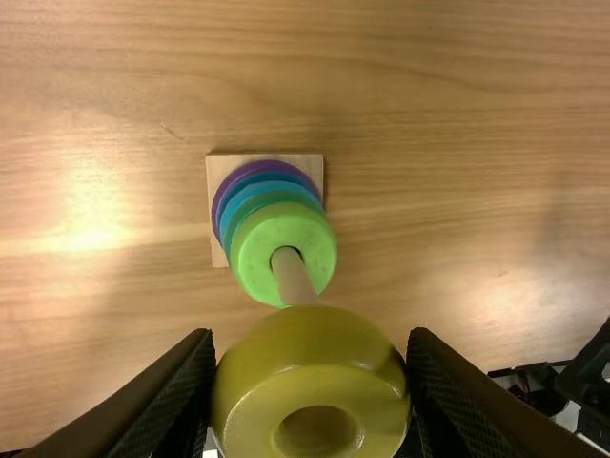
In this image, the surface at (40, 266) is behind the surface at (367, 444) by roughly 19 centimetres.
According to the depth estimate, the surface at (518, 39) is 30 centimetres from the camera.
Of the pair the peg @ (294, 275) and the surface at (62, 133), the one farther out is the surface at (62, 133).
